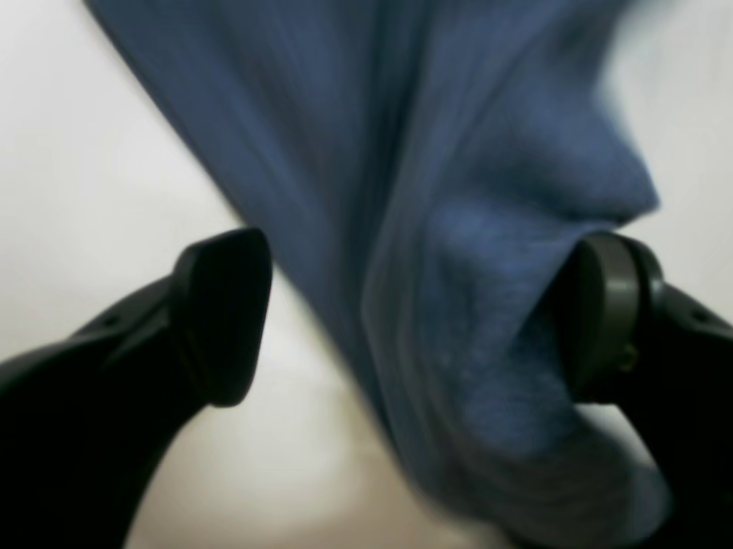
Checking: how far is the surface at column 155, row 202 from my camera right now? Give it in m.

About 0.191 m from the camera.

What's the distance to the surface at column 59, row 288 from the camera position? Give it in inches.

About 8.8 in from the camera.

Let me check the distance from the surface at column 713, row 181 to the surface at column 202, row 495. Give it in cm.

My estimate is 24.5 cm.

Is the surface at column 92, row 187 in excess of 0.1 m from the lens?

yes

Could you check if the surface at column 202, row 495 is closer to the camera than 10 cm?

no

